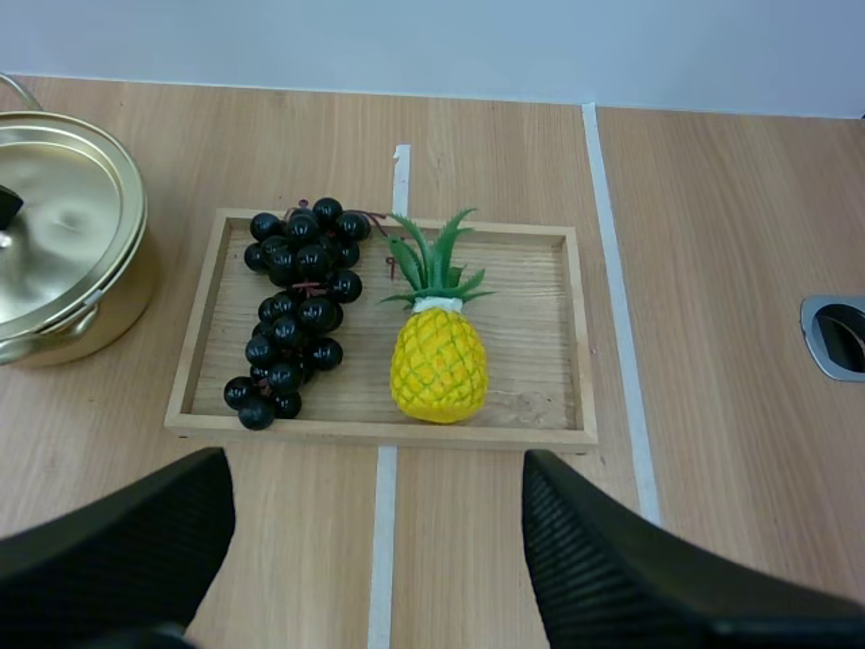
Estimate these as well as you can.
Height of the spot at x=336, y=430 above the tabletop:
2 cm
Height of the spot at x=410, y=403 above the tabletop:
5 cm
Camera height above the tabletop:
34 cm
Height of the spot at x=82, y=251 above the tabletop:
7 cm
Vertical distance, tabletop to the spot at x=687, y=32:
7 cm
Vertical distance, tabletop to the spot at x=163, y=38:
4 cm
